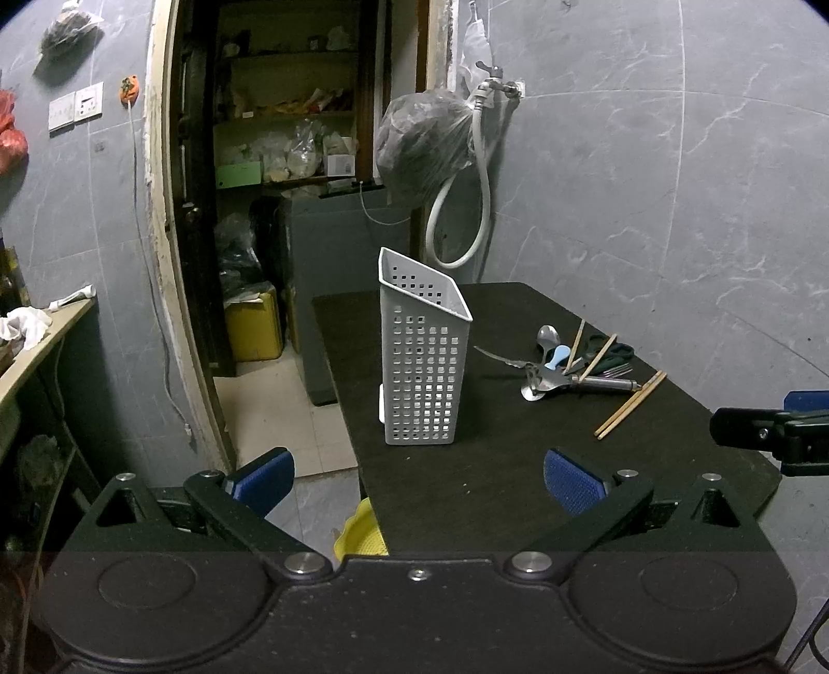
Does the white perforated basket stretch wider than 10 centimeters?
[A] No
[B] Yes
Answer: [A]
Pick the farther one: the plastic bag @ [424, 132] or the white perforated basket.
[A] the plastic bag
[B] the white perforated basket
Answer: [A]
